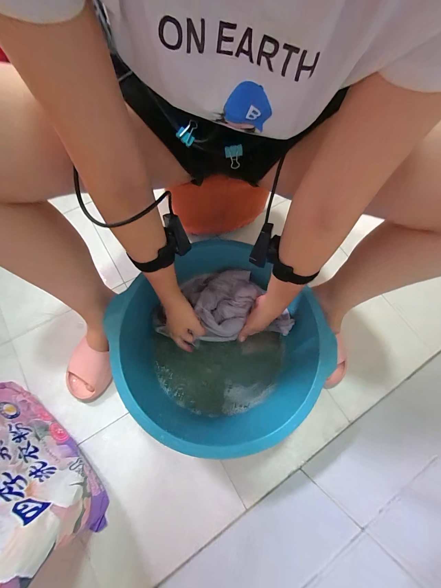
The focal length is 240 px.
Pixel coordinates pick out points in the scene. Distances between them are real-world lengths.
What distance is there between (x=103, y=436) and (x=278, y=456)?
396 mm

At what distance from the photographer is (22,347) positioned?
0.590 meters

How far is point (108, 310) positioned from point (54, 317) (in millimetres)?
267

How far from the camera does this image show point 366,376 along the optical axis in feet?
1.932

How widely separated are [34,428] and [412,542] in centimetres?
60.9

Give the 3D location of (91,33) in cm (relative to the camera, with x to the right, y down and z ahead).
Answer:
(-10.6, -21.3, 19.9)

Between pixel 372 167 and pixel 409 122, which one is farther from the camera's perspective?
pixel 372 167

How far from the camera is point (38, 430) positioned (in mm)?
474

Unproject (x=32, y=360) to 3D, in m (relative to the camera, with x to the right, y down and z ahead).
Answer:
(-0.449, 0.158, 0.580)

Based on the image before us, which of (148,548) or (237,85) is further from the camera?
(148,548)

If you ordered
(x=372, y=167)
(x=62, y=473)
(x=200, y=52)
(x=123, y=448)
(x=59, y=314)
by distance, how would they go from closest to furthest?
(x=200, y=52) → (x=372, y=167) → (x=62, y=473) → (x=123, y=448) → (x=59, y=314)

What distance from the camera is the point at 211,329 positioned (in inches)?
20.14

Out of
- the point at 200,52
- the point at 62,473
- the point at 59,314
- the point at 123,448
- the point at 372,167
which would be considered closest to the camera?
the point at 200,52

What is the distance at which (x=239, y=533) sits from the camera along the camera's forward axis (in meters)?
0.473

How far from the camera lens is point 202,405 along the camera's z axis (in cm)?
53.4

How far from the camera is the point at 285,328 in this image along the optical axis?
0.507m

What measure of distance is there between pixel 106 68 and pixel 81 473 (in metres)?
0.610

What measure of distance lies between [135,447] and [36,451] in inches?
7.14

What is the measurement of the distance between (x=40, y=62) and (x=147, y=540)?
73.5 centimetres

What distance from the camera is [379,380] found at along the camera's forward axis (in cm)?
57.9

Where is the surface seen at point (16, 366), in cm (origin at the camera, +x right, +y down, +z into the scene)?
(-48.7, 17.4, 58.0)

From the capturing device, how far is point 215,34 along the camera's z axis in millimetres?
181

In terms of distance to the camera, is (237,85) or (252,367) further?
(252,367)
